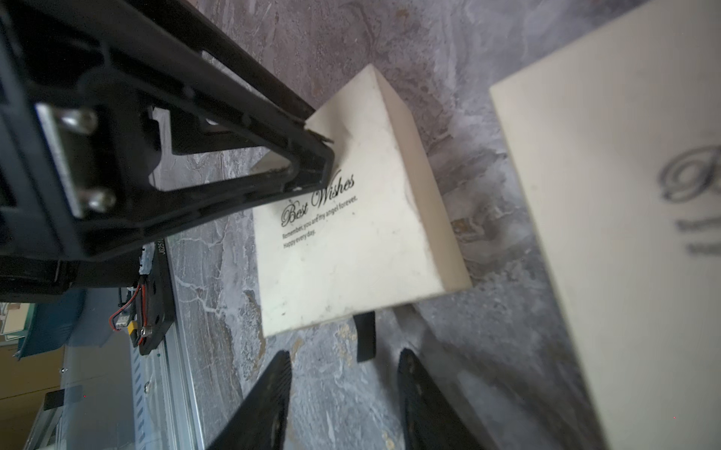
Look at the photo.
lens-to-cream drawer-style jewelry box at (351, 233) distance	8.6cm
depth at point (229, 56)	10.9cm
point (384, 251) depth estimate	7.7cm
